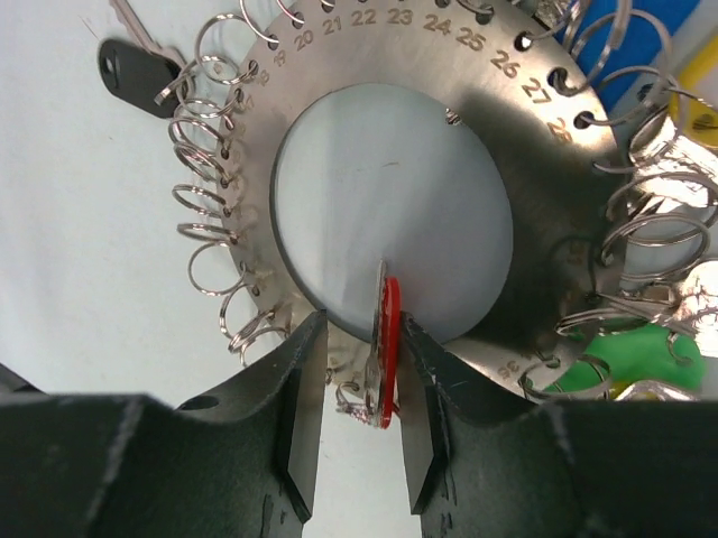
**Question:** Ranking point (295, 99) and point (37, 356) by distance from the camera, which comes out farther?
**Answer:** I think point (37, 356).

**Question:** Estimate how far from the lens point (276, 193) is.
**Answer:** Roughly 163 mm.

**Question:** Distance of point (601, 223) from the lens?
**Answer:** Somewhere near 107 mm.

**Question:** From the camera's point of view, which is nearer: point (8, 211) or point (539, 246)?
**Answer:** Point (539, 246), it seems.

